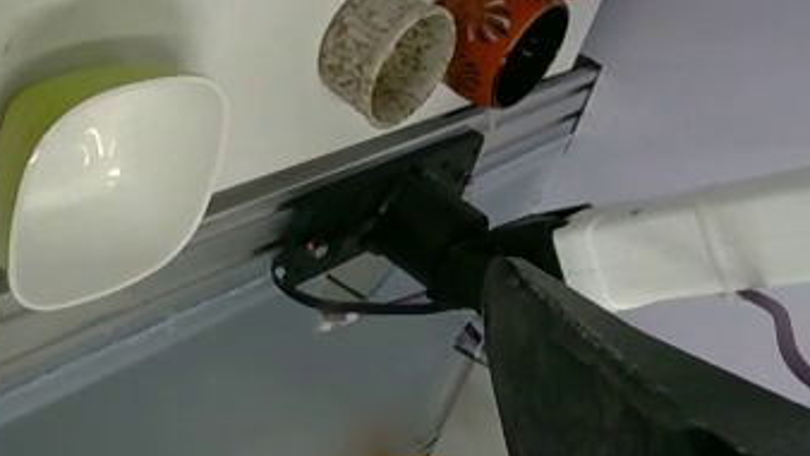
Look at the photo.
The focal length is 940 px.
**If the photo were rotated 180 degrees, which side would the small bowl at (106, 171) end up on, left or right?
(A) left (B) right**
(B)

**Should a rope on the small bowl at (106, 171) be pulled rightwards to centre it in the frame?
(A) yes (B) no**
(A)

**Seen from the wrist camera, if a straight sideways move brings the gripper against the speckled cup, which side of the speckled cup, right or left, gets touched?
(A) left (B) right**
(A)

